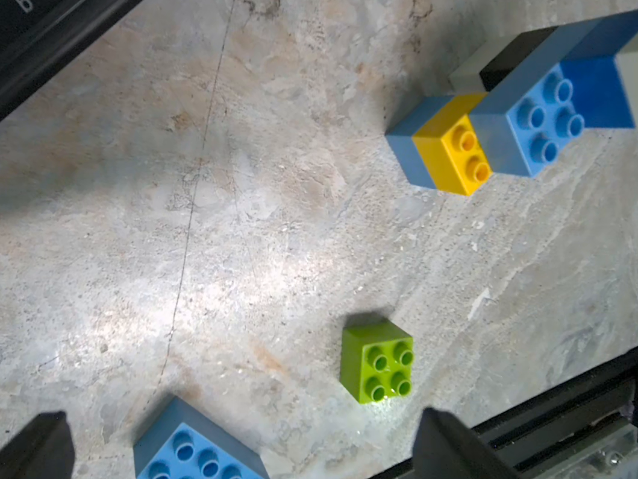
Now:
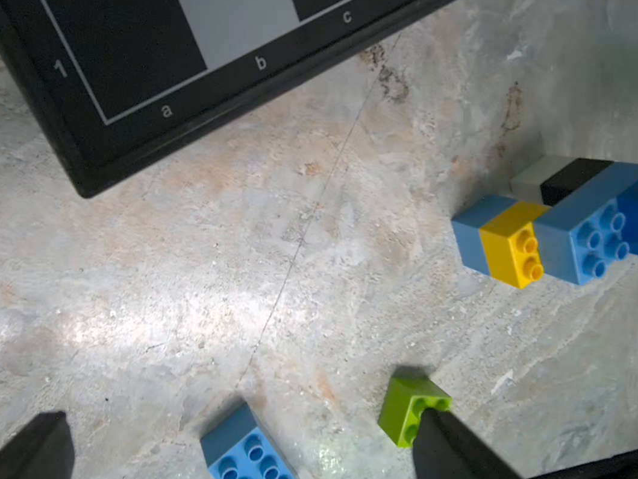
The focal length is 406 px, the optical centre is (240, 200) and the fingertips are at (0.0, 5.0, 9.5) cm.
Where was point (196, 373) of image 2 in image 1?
[106, 380]
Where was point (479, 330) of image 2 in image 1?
[437, 255]
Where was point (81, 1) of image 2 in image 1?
out of view
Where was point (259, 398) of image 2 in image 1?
[190, 388]
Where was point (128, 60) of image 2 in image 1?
out of view
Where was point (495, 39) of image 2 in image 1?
out of view
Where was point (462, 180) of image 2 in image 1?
[375, 91]
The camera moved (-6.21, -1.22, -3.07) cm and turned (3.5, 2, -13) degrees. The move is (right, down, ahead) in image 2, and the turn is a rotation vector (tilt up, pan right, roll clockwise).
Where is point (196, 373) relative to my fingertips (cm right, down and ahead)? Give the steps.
Same point in image 1: (106, 380)
Lens distortion: small
Without the rotation = (106, 380) rotated by (-3.5, -2, 13) degrees = (45, 375)
Disparity in x = 45 − 196 = -151 px
Pixels from centre = 45 − 240 = -195 px
Depth = (focal length × move right − pixels from centre × move ahead) ÷ disparity = (406 × (-6.21) − (-195) × (-3.07)) ÷ (-151) = (-2521.26 − 598.65) ÷ (-151) = -3119.91 ÷ (-151) = 20.7 cm
Right of the camera ≈ -2.3 cm
Down from the camera ≈ 8.3 cm
Offset = (right, down, depth) − fingertips = (-2.3, 8.3, 20.7) − (0.0, 5.0, 9.5) = (-2.3, 3.3, 11.2) cm
Is that point where the fingertips would close? no
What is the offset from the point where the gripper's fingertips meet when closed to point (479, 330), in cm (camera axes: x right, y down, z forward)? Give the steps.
Same point in image 1: (437, 255)
Lens distortion: small
Without the rotation = (437, 255) rotated by (-3.5, -2, 13) degrees = (402, 321)
Disparity in x = 402 − 479 = -77 px
Pixels from centre = 402 − 240 = 162 px
Depth = (focal length × move right − pixels from centre × move ahead) ÷ disparity = (406 × (-6.21) − 162 × (-3.07)) ÷ (-77) = (-2521.26 − (-497.34)) ÷ (-77) = -2023.92 ÷ (-77) = 26.3 cm
Right of the camera ≈ 15.5 cm
Down from the camera ≈ 7.9 cm
Offset = (right, down, depth) − fingertips = (15.5, 7.9, 26.3) − (0.0, 5.0, 9.5) = (15.5, 2.9, 16.8) cm
Is that point where the fingertips would close? no
